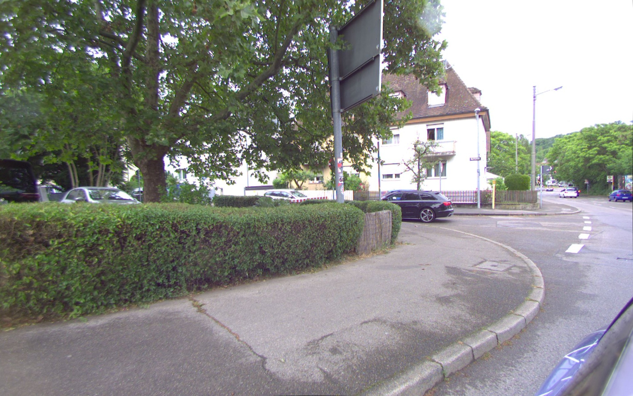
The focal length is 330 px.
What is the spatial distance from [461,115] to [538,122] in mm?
8768

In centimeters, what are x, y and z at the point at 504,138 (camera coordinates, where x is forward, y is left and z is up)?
(7136, -4197, 1168)

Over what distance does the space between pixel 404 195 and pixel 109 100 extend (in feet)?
41.9

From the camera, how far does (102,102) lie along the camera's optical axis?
661 cm

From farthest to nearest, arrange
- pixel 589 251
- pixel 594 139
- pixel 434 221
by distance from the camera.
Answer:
1. pixel 594 139
2. pixel 434 221
3. pixel 589 251

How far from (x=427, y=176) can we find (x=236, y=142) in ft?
55.7

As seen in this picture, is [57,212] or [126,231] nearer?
[57,212]

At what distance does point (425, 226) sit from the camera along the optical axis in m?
12.1

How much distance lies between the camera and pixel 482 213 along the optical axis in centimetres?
1897

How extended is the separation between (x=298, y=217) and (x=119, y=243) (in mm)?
2378

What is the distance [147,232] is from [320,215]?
102 inches

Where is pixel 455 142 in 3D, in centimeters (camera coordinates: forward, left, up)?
(2454, -1070, 375)

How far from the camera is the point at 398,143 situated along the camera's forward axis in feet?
90.4

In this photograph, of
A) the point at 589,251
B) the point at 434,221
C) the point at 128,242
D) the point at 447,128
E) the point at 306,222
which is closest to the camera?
the point at 128,242

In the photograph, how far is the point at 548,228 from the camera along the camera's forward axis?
492 inches

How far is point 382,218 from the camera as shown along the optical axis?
744 centimetres

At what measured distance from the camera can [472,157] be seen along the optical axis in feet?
68.7

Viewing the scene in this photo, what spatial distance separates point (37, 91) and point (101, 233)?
5.25 metres

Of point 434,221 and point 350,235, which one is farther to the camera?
point 434,221

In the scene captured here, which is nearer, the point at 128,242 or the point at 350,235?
the point at 128,242

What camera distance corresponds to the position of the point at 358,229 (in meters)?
6.21

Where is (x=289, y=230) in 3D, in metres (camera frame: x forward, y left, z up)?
(4.92, 0.34, -0.52)

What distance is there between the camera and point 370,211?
26.8 ft
